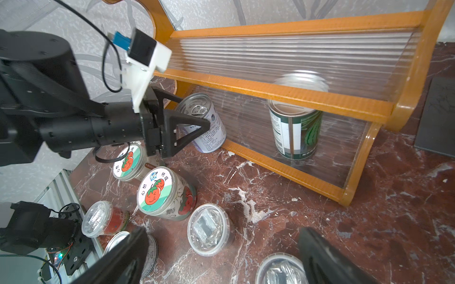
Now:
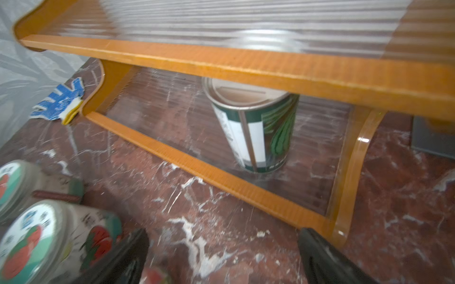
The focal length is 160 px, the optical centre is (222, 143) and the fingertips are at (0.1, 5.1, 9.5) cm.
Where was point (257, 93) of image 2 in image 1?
[299, 108]
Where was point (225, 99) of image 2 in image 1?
[280, 110]
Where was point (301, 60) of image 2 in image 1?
[322, 95]
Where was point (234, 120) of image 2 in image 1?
[284, 122]
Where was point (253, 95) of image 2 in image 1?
[296, 109]
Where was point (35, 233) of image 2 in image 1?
[160, 183]
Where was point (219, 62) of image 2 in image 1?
[281, 94]
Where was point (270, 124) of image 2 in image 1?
[305, 124]
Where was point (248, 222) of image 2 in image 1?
[285, 192]
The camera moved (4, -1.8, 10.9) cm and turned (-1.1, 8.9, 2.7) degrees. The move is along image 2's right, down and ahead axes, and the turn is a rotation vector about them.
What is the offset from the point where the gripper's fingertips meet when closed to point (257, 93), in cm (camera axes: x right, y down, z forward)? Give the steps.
In image 1: (299, 108)
Lens distortion: small
Without the rotation = (299, 108) rotated by (1.1, -8.9, -2.7) degrees = (269, 104)
Disparity in x = 269 - 257 = 12 px
Pixels from centre = 269 - 222 = 47 px
Depth = (focal length · move right - pixels from centre · move ahead) / disparity = (160 · 4 - 47 · 10.9) / 12 = (640 - 512.3) / 12 = 127.7 / 12 = 10.6 cm
Right of the camera ≈ 2.4 cm
Down from the camera ≈ -3.1 cm
From the fingertips = (right, down, depth) - fingertips = (2.4, -3.1, 10.6) - (0.1, 5.1, 9.5) = (2.3, -8.2, 1.1) cm
Between the fingers? no
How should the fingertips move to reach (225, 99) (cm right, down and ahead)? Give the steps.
In image 1: (280, 110)
Lens distortion: small
Without the rotation = (280, 110) rotated by (1.1, -8.9, -2.7) degrees = (252, 106)
Disparity in x = 252 - 225 = 27 px
Pixels from centre = 252 - 222 = 30 px
Depth = (focal length · move right - pixels from centre · move ahead) / disparity = (160 · 4 - 30 · 10.9) / 27 = (640 - 327) / 27 = 313 / 27 = 11.6 cm
Right of the camera ≈ 0.3 cm
Down from the camera ≈ -3.0 cm
From the fingertips = (right, down, depth) - fingertips = (0.3, -3.0, 11.6) - (0.1, 5.1, 9.5) = (0.2, -8.1, 2.1) cm
Between the fingers? no
